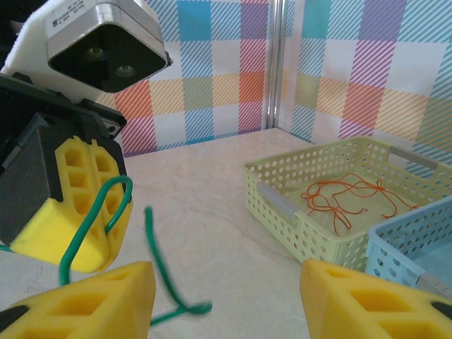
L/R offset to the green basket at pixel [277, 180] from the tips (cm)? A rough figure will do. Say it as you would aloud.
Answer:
right: nine centimetres
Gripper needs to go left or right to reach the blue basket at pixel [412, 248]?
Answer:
right
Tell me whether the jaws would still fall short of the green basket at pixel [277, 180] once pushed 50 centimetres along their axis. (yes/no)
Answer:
no
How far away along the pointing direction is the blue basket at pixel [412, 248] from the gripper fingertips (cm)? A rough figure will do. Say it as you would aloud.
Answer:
twenty centimetres
